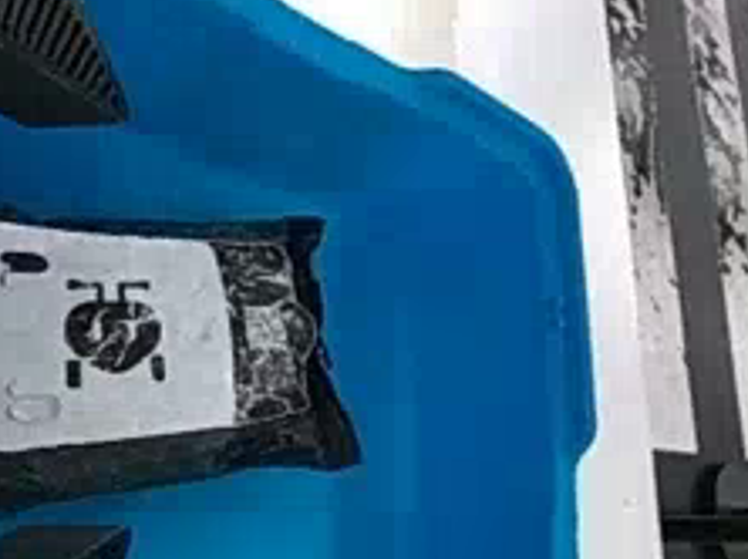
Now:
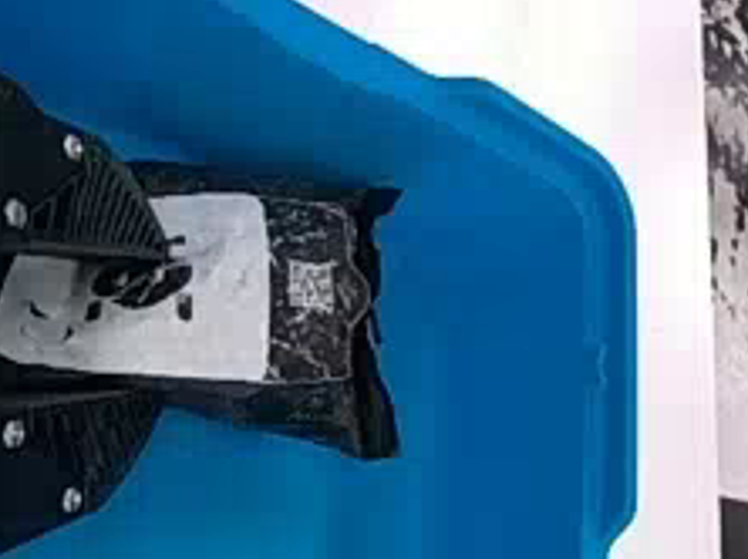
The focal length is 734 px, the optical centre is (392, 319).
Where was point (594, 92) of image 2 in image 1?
[520, 74]
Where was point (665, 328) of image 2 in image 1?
[595, 283]
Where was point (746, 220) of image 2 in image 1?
[642, 187]
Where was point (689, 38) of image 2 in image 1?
[595, 16]
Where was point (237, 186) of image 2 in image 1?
moved
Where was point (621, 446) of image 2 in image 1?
[582, 378]
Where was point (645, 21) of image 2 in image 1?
[558, 7]
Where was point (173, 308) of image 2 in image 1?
moved
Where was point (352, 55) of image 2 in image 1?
[339, 53]
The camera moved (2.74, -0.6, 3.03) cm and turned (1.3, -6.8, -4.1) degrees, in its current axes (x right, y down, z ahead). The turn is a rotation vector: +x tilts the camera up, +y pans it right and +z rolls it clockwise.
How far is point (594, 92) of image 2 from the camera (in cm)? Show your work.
In image 1: (520, 74)
Lens distortion: small
Corrected for the turn = (520, 74) rotated by (-1.3, 6.8, 4.1) degrees = (628, 99)
Disparity in x = 628 - 594 = 34 px
Pixels from centre = 628 - 392 = 236 px
Depth = (focal length · move right - pixels from centre · move ahead) / disparity = (734 · 2.74 - 236 · 3.03) / 34 = (2011.16 - 715.08) / 34 = 1296.08 / 34 = 38.1 cm
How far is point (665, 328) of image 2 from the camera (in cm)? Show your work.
In image 1: (595, 283)
Lens distortion: small
Corrected for the turn = (595, 283) rotated by (-1.3, 6.8, 4.1) degrees = (694, 317)
Disparity in x = 694 - 665 = 29 px
Pixels from centre = 694 - 392 = 302 px
Depth = (focal length · move right - pixels from centre · move ahead) / disparity = (734 · 2.74 - 302 · 3.03) / 29 = (2011.16 - 915.06) / 29 = 1096.1 / 29 = 37.8 cm
